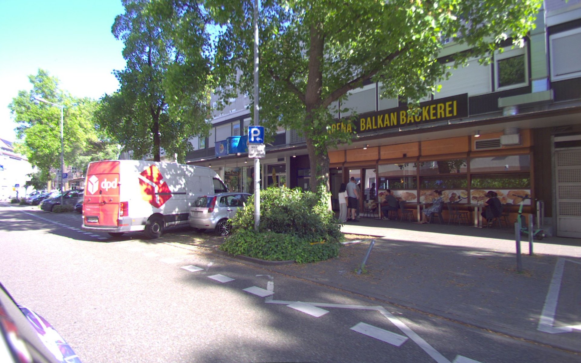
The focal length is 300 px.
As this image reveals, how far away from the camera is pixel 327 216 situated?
8.70 meters

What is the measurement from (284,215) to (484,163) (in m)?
10.9

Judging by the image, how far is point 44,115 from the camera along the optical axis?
102ft

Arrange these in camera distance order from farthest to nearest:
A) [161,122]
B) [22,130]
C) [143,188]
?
[22,130]
[161,122]
[143,188]

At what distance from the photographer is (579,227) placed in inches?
390

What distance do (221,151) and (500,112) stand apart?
596 inches

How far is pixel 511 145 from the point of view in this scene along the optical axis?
35.7 feet

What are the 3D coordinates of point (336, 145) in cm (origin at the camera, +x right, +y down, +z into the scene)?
(149, -101, 901)

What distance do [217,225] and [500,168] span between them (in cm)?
1201

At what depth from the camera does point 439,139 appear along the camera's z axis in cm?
1261

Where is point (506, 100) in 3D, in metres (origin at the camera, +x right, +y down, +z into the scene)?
(7.64, -2.68, 10.48)

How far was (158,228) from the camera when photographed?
10.2 m

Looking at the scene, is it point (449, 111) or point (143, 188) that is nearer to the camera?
point (143, 188)

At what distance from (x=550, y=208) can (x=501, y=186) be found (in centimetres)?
289

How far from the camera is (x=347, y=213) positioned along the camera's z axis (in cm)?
1322

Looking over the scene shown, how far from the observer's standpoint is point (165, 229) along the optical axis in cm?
1043

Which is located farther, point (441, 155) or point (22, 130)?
point (22, 130)

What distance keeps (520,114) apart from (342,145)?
5.39m

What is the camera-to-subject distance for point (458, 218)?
11.2 meters

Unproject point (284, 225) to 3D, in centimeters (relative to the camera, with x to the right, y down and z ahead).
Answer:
(-3, 110, 749)

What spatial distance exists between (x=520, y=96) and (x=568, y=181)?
10.5 feet

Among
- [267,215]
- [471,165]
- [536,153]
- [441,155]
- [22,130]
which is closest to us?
[267,215]

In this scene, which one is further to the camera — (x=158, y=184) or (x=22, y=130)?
(x=22, y=130)
